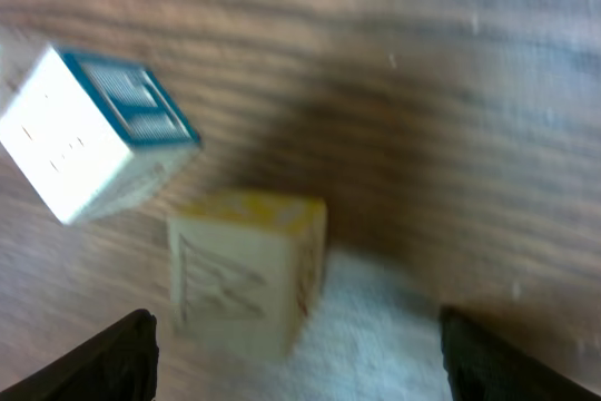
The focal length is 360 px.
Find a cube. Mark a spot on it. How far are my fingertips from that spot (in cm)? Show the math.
Where the fingertips would meet: at (309, 331), depth: about 9.5 cm
Cube: at (247, 234), depth: about 7.4 cm
Forward = object depth - fingertip depth = 7.4 - 9.5 = -2.1 cm
Right of the fingertips: about -1.3 cm
Down from the fingertips: about -2.8 cm
Distance = sqrt(forward^2 + right^2 + down^2) = sqrt((-2.1)^2 + (-1.3)^2 + (-2.8)^2) = 3.7 cm
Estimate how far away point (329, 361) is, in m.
0.110
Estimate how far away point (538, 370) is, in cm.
6.4
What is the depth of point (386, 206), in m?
0.096
